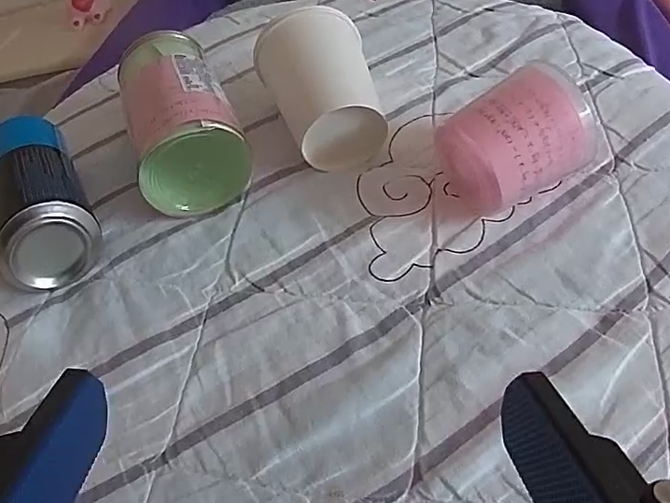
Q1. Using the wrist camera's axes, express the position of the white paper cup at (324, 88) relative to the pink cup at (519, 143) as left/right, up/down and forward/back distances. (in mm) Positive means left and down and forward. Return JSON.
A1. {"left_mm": 93, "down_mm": -39, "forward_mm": 61}

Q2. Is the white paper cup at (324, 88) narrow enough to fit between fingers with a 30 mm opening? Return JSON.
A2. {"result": false}

